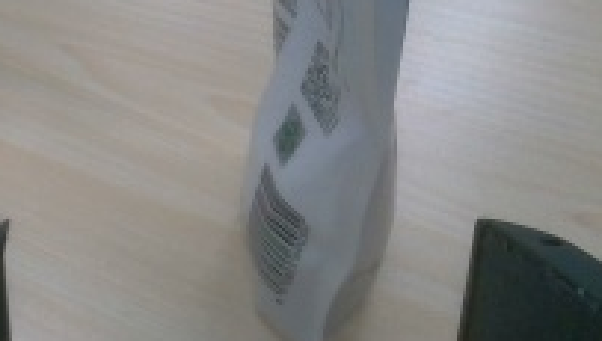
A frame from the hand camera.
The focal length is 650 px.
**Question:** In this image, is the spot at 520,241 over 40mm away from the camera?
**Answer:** yes

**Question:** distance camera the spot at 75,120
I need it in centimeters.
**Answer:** 26.3

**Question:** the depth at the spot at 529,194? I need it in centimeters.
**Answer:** 25.7

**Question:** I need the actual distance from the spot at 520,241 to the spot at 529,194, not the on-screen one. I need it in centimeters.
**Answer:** 17.3

